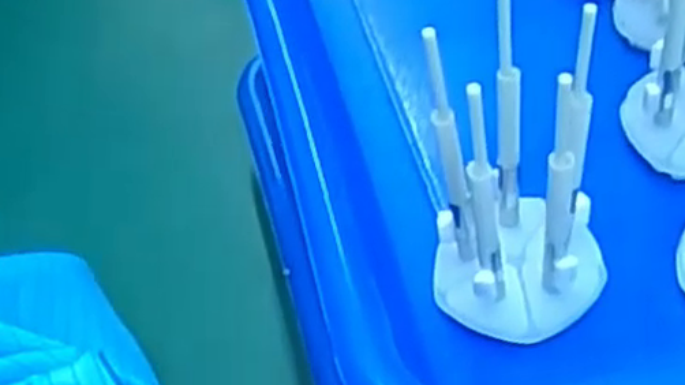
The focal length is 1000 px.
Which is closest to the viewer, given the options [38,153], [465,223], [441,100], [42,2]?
[441,100]

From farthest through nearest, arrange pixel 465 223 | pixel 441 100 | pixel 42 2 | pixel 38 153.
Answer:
pixel 38 153 → pixel 42 2 → pixel 465 223 → pixel 441 100

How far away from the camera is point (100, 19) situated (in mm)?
598

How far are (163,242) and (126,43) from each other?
0.527ft

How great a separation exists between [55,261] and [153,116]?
0.369 m

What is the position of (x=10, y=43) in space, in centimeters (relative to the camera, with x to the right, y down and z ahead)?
(-19.1, -8.6, 61.1)

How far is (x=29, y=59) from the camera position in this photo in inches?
24.43

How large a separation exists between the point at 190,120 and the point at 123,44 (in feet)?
0.221

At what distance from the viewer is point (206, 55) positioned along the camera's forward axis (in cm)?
61.3

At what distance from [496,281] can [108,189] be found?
516 mm

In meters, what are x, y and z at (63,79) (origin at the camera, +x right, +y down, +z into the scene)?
(-0.168, -0.068, 0.636)

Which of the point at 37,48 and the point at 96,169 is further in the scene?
the point at 96,169

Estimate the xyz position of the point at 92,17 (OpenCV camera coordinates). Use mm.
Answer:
(-142, -100, 597)

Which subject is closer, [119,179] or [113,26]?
[113,26]

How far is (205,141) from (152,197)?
0.209 feet

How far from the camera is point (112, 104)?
2.124ft

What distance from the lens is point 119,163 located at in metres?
0.678

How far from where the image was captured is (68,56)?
62.2cm

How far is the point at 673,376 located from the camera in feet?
0.609

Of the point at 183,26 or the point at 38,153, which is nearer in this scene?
the point at 183,26

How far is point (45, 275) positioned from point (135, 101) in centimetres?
37.1

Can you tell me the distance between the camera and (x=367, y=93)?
28.6 centimetres

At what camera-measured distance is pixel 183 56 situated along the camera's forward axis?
61.6cm
